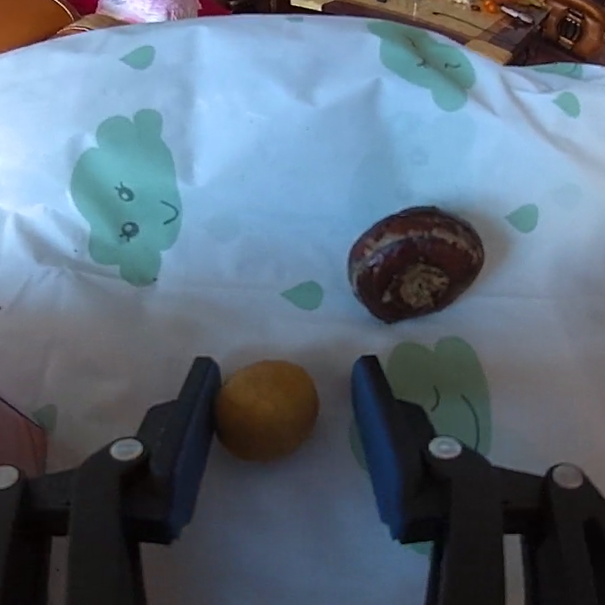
- If the image is rotated 180 degrees, which side of the round olive-brown fruit at [266, 407] does the brown fruit at [420, 257] end up on: right or left?
- Left
- For someone standing behind the camera and facing the same way, is the round olive-brown fruit at [266, 407] to their left or right of the brown fruit at [420, 257]?
- Left
- Ranked by vertical place in the image, with rank 1 nearest the top edge, which of the brown fruit at [420, 257] or the round olive-brown fruit at [266, 407] has the higher-numbered rank?
- The round olive-brown fruit
